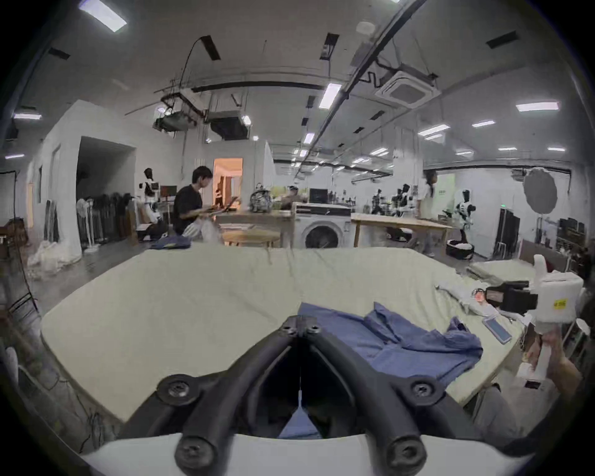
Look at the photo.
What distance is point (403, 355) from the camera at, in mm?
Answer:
337 millimeters from the camera.
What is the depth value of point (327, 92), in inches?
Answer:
Roughly 120 inches from the viewpoint.
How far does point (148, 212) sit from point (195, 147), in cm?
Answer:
Estimated: 350 centimeters.
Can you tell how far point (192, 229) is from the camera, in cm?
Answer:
Depth: 167 centimeters.
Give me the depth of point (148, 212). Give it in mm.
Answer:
I'd say 2812 millimeters.
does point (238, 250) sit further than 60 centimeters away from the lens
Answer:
Yes.
